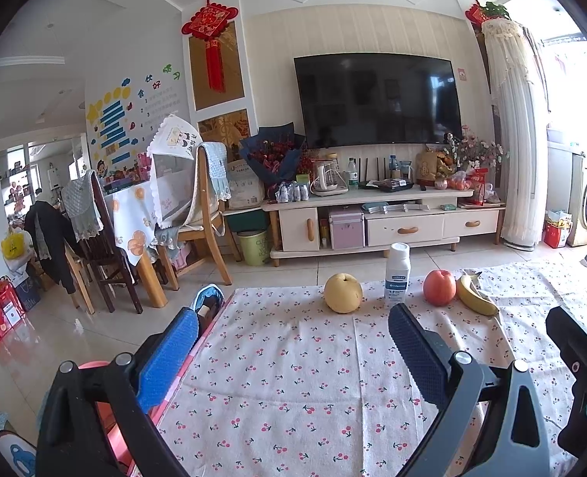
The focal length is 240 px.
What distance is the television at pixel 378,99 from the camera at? approx. 4.5 ft
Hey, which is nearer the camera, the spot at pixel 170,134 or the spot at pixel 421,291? the spot at pixel 421,291
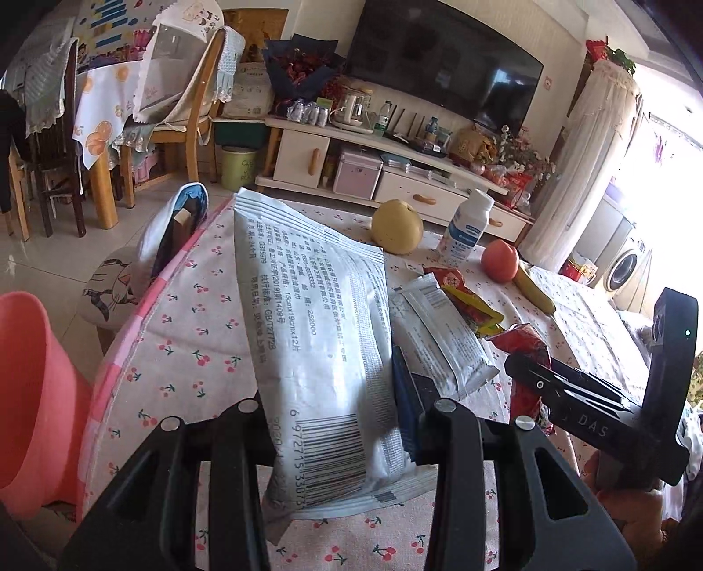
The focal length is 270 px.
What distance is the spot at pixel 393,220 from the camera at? approx. 1.2 ft
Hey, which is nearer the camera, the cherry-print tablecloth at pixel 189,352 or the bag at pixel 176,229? the cherry-print tablecloth
